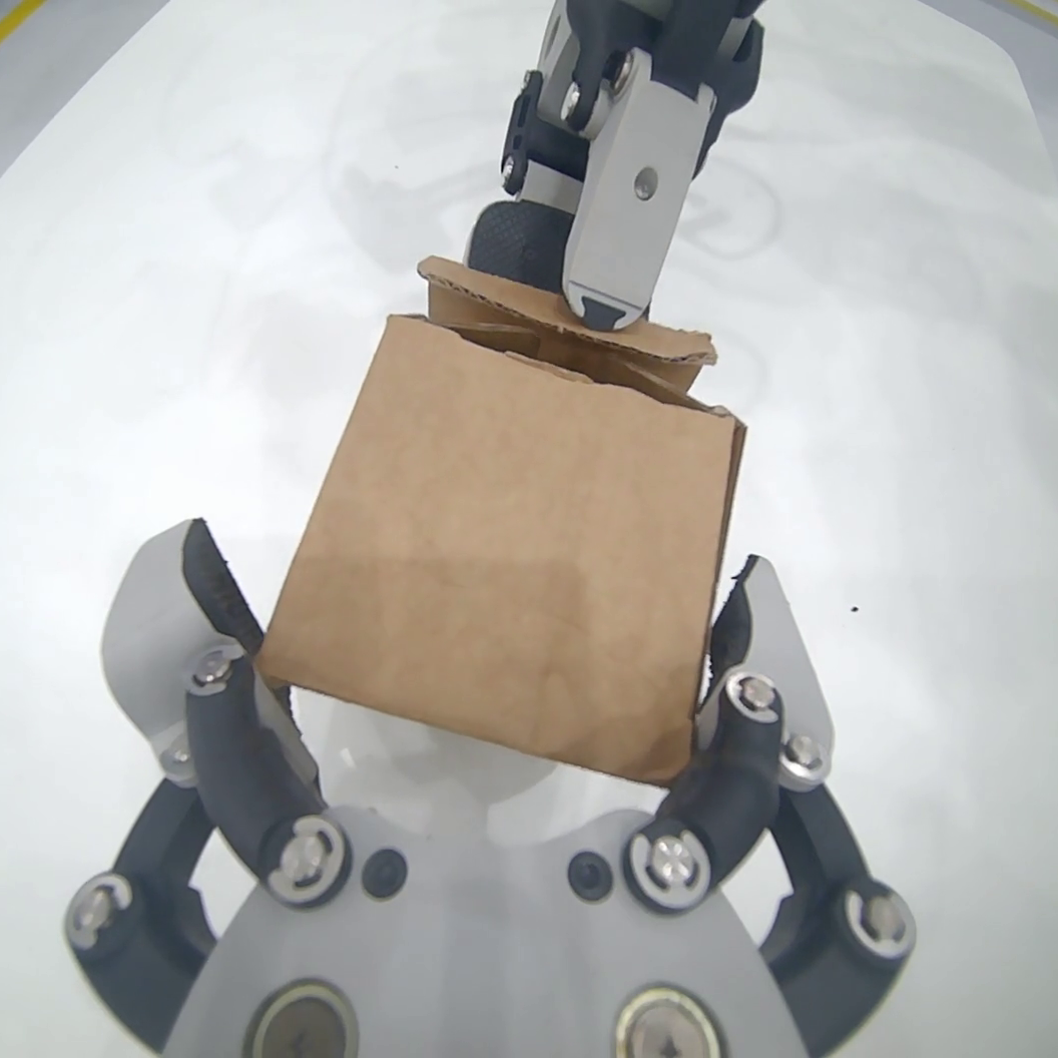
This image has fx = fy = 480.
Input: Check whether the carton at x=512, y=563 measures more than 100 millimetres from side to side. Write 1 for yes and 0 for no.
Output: 0
